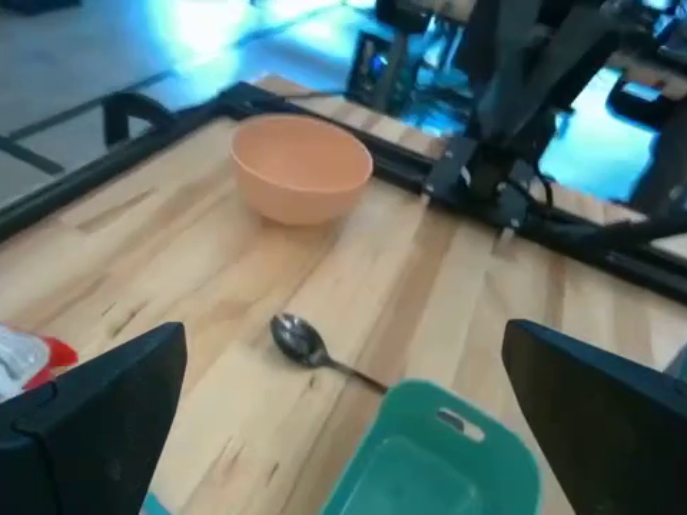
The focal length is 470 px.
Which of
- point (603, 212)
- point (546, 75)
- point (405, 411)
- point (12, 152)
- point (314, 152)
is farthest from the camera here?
point (12, 152)

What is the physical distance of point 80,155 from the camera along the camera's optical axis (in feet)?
6.509

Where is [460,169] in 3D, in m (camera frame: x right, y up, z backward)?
(0.151, 0.115, -0.619)

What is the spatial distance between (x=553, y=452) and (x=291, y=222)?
392mm

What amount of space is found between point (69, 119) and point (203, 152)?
81.68 inches

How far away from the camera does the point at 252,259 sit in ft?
1.472

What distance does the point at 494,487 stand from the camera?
311 mm

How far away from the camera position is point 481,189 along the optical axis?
573 mm

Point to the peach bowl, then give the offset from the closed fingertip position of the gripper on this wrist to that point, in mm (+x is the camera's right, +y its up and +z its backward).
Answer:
[301,169], offset (-53, 123, -432)

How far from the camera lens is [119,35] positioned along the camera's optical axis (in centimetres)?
302.6

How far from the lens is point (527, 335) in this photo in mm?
102

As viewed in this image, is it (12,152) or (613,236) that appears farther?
(12,152)

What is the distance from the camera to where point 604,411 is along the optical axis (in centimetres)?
7.9

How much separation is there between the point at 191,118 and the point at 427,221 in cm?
32.8

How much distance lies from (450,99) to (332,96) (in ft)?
7.430

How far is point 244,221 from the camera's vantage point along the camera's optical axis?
1.601 feet

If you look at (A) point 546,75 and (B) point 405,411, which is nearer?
(A) point 546,75

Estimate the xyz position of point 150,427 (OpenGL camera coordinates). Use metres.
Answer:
(-0.036, -0.032, -0.084)
